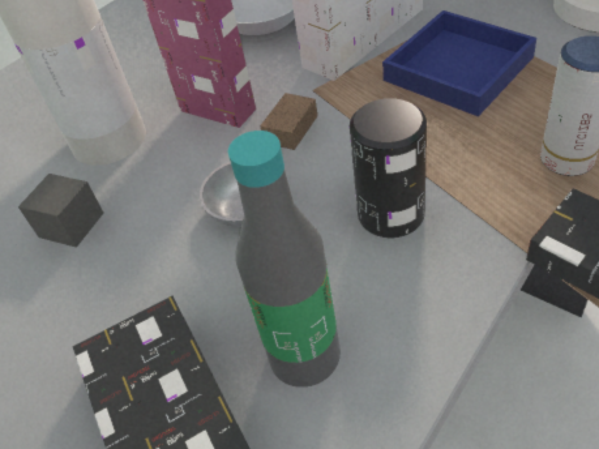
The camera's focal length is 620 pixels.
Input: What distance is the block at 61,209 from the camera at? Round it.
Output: About 61 cm.
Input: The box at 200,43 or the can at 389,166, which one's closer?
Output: The can.
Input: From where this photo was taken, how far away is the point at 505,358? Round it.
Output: About 140 cm.
